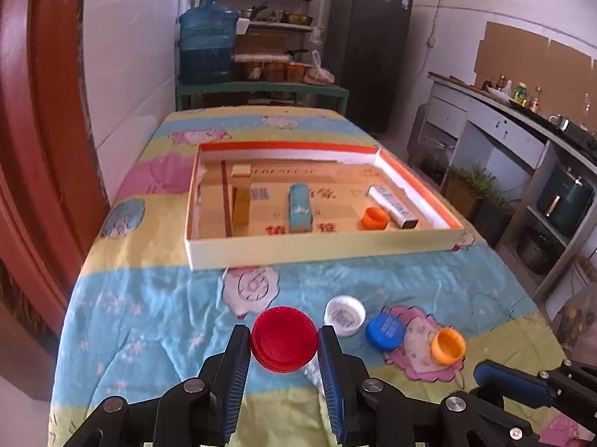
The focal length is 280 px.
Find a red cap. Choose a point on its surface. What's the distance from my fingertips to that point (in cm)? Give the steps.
Where the fingertips would meet: pixel (285, 333), depth ≈ 13.1 cm
Red cap: pixel (284, 337), depth ≈ 12.0 cm
Forward = object depth − fingertip depth = 12.0 − 13.1 = -1.1 cm
Right of the fingertips ≈ 0.0 cm
Down from the fingertips ≈ -0.1 cm
Total distance = √(forward² + right² + down²) = √((-1.1)² + 0.0² + (-0.1)²) = 1.1 cm
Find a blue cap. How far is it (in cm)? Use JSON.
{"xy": [383, 331], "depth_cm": 19.3}
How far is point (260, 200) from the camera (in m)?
0.31
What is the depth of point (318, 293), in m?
0.23
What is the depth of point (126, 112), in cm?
34.7
